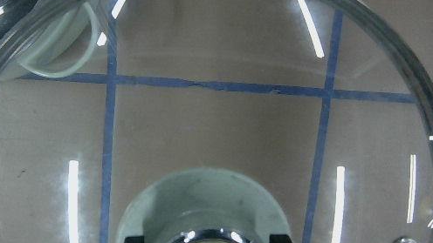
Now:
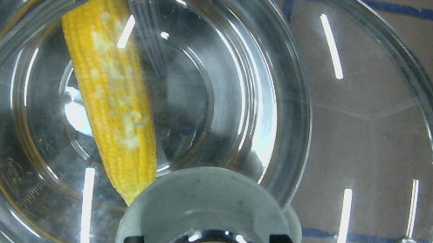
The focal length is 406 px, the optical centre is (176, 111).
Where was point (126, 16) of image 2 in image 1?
out of view
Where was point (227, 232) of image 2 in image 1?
moved
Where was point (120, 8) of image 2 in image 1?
out of view
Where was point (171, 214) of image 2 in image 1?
moved
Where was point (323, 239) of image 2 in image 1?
[188, 88]
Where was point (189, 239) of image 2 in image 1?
moved
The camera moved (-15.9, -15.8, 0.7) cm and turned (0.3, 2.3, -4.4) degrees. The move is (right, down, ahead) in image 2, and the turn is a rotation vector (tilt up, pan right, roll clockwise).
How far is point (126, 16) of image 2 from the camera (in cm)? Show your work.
In image 1: out of view, so can't triangulate
Depth by eye ≈ 28.3 cm
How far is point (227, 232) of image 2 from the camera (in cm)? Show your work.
In image 1: it moved, so can't triangulate
Depth by eye ≈ 13.6 cm
